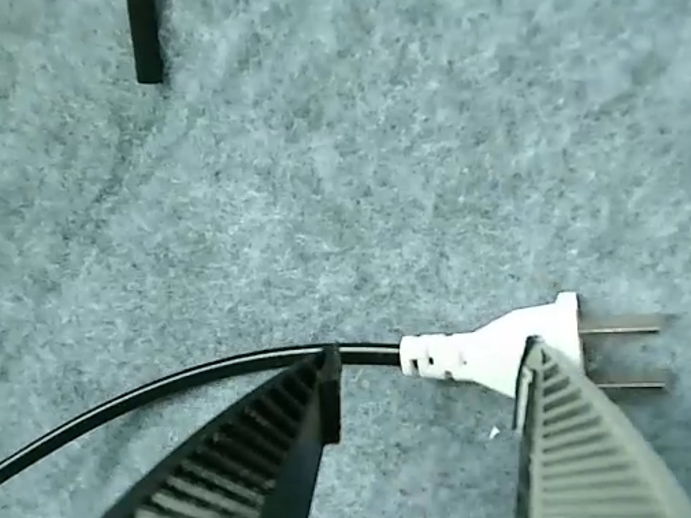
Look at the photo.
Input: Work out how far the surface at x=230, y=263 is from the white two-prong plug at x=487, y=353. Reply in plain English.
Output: They're about 5.7 cm apart.
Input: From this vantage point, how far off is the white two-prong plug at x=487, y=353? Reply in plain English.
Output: Depth: 12.3 cm.
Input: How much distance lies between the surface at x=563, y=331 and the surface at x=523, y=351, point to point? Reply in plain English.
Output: Roughly 0.9 cm.
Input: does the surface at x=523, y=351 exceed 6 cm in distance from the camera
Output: Yes.
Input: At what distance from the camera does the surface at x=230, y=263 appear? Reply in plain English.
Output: It's roughly 13.2 cm from the lens.
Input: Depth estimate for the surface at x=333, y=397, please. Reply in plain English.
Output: About 11.9 cm from the camera.
